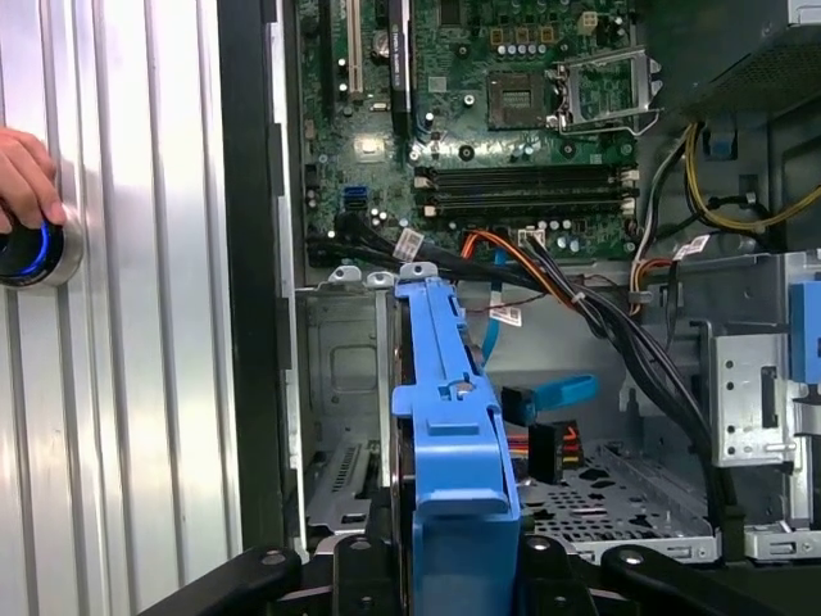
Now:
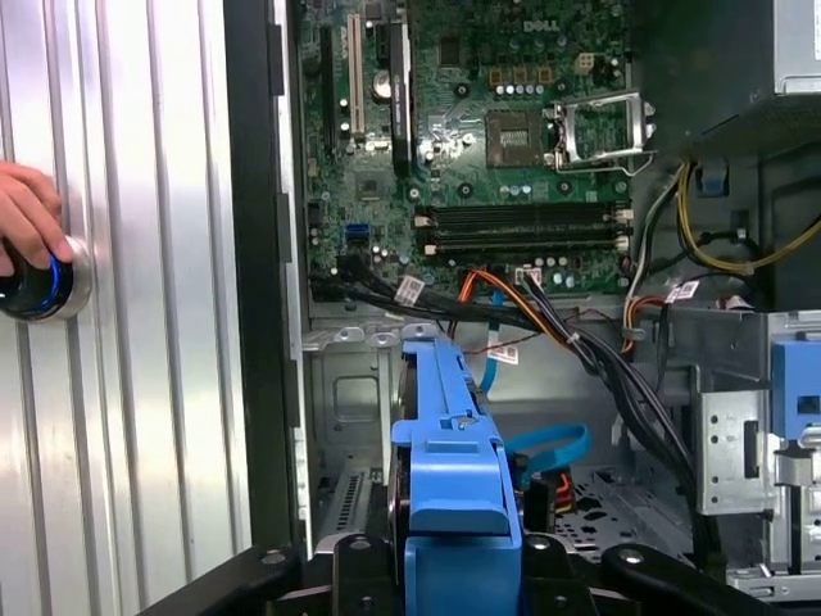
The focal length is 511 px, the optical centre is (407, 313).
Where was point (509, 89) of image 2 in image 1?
[511, 49]
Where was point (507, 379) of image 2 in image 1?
[509, 349]
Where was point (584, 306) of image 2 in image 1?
[589, 272]
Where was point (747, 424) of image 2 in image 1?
[764, 369]
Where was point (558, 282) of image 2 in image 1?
[562, 247]
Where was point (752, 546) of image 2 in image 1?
[771, 502]
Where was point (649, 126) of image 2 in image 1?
[655, 83]
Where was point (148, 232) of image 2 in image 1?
[141, 198]
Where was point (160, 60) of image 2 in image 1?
[156, 23]
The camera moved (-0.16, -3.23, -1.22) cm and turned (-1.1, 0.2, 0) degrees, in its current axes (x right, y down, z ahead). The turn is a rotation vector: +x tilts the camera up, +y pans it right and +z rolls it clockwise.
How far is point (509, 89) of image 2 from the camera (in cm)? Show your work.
In image 1: (511, 49)
Lens distortion: small
Corrected for the turn = (511, 49) rotated by (1.1, -0.2, 0) degrees = (510, 37)
Disparity in y = 37 - 89 = -52 px
Pixels from centre = 37 - 313 = -276 px
Depth = (focal length · move down - pixels from centre · move ahead) / disparity = (511 · (-3.23) - (-276) · (-1.22)) / (-52) = (-1650.53 - 336.72) / (-52) = -1987.25 / (-52) = 38.2 cm
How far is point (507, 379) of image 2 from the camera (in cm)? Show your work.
In image 1: (509, 349)
Lens distortion: small
Corrected for the turn = (509, 349) rotated by (1.1, -0.2, 0) degrees = (507, 339)
Disparity in y = 339 - 379 = -40 px
Pixels from centre = 339 - 313 = 26 px
Depth = (focal length · move down - pixels from centre · move ahead) / disparity = (511 · (-3.23) - 26 · (-1.22)) / (-40) = (-1650.53 - (-31.72)) / (-40) = -1618.81 / (-40) = 40.5 cm
